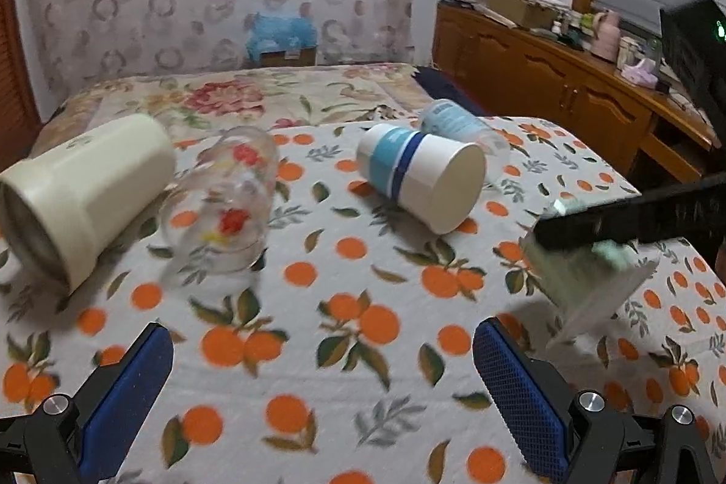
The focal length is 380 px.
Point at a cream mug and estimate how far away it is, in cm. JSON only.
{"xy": [81, 201], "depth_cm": 18.8}
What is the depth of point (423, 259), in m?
0.251
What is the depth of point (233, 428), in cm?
15.8
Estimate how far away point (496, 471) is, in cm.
13.9
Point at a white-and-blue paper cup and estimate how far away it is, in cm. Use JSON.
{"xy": [420, 176], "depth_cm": 24.6}
